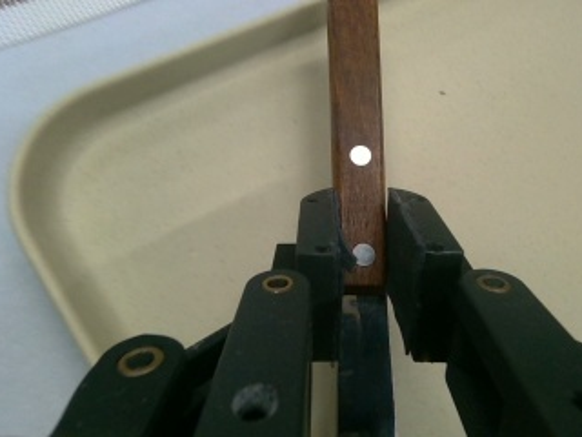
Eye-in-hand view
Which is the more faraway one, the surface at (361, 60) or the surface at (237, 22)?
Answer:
surface at (237, 22)
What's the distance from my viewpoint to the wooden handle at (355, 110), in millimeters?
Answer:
99
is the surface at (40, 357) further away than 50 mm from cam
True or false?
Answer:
true
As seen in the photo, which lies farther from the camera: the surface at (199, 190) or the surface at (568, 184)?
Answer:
surface at (568, 184)
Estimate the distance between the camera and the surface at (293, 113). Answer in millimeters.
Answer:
139
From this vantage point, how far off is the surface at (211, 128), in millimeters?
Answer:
133
